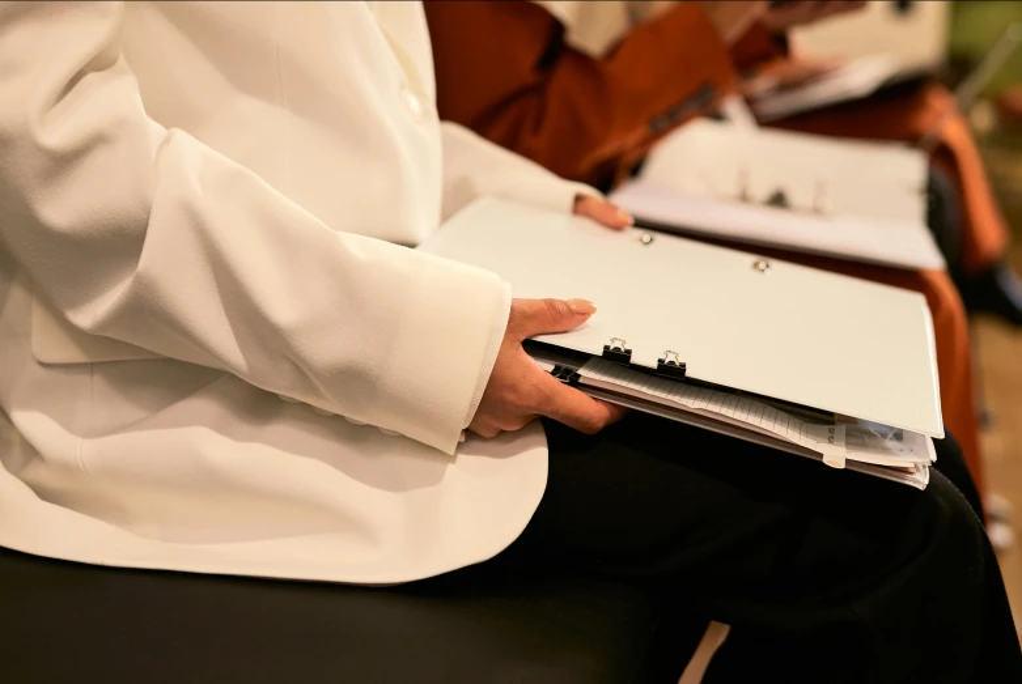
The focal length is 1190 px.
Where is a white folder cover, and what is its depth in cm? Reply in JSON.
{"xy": [719, 313], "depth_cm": 64.3}
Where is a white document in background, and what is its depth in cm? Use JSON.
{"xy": [827, 88], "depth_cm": 131.5}
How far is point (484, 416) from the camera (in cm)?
60.2
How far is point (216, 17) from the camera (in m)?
0.658
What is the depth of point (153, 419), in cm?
61.7
